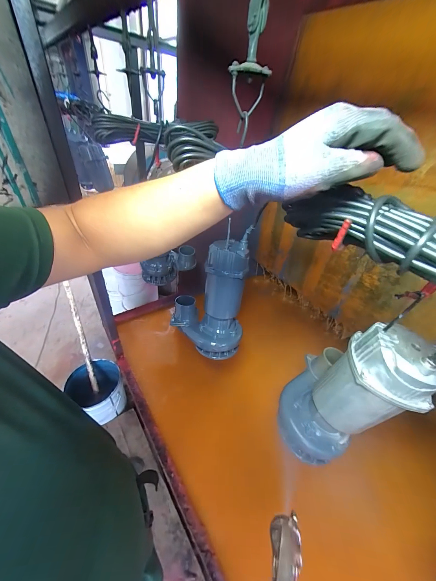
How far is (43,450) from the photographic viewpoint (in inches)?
8.64

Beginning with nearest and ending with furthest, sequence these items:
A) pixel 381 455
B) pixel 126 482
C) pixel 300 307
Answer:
1. pixel 126 482
2. pixel 381 455
3. pixel 300 307

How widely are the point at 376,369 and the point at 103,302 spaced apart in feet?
3.328

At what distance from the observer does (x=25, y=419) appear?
0.217 m

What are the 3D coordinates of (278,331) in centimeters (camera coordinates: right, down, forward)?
(43.6, 29.8, 161.8)

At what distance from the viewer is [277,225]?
1.361 metres

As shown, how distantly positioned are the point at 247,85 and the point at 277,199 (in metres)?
0.353

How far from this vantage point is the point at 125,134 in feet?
1.994

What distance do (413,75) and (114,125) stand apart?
101.7cm

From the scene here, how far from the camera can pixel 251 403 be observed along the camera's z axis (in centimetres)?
116.6

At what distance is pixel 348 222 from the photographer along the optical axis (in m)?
0.254

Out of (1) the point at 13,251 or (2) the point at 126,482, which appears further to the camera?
(2) the point at 126,482

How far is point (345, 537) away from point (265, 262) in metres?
1.331

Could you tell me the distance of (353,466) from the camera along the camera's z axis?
3.213 ft

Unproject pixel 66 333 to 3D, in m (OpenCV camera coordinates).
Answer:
(-1.306, 0.370, 1.937)

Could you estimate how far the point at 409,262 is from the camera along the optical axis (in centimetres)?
22.7

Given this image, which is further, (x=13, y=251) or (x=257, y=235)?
(x=257, y=235)

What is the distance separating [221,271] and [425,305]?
88.5 cm

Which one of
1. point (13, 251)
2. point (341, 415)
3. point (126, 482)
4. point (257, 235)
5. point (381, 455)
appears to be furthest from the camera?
point (257, 235)

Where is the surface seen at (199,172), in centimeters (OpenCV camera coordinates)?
(-2.1, -13.3, 25.2)

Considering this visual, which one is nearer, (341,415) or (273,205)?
(341,415)

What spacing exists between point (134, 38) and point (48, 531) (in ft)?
6.145

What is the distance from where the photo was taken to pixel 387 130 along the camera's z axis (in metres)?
0.190
